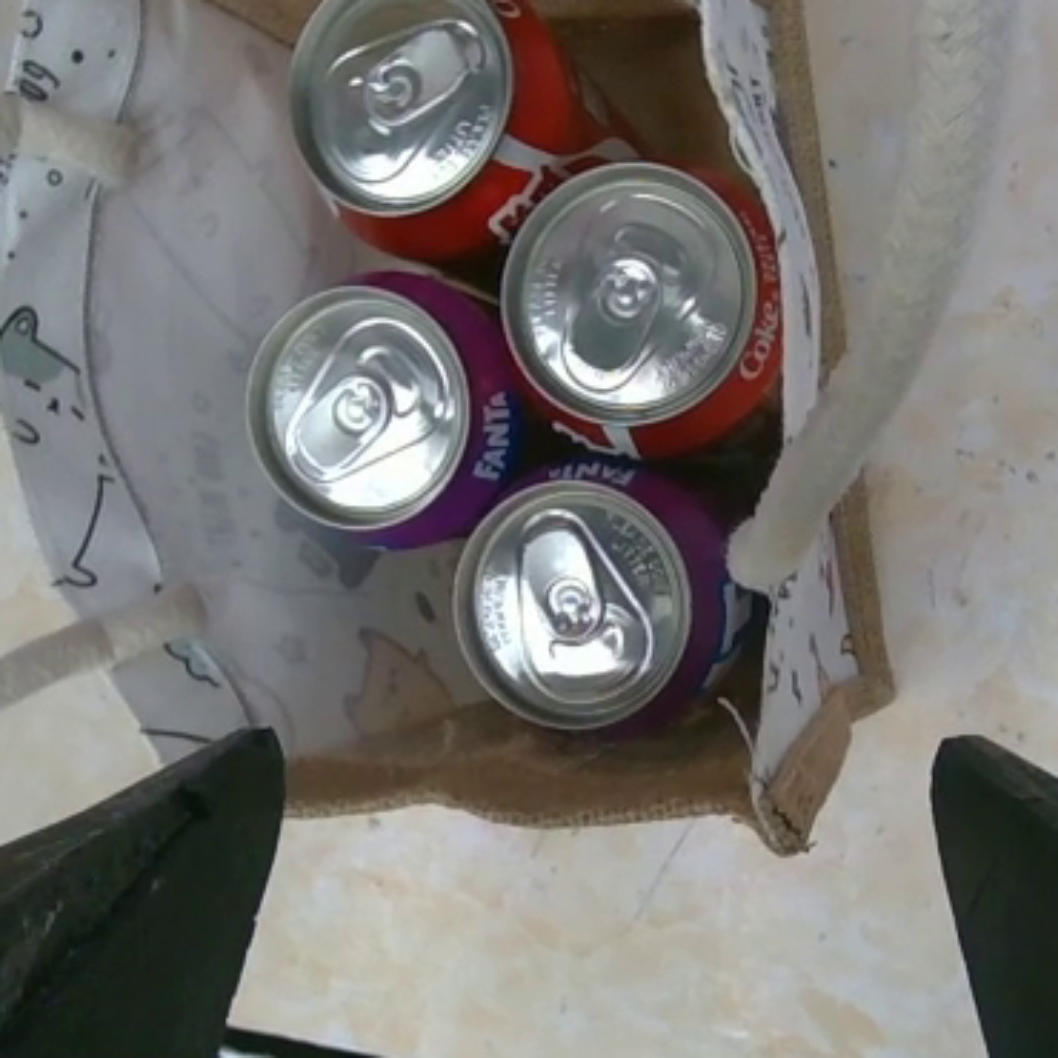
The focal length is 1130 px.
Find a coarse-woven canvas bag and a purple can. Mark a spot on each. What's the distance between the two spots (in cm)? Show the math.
Coarse-woven canvas bag: pixel (138, 267), depth ≈ 27.2 cm
Purple can: pixel (387, 410), depth ≈ 24.8 cm
Gap across the image ≈ 7.7 cm
Depth gap = 27.2 - 24.8 = 2.4 cm
Total distance = sqrt(gap across the image^2 + depth gap^2) = sqrt(7.7^2 + 2.4^2) = 8.1 cm
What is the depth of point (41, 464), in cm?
24.8
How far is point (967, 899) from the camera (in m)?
0.13
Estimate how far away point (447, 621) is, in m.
0.35
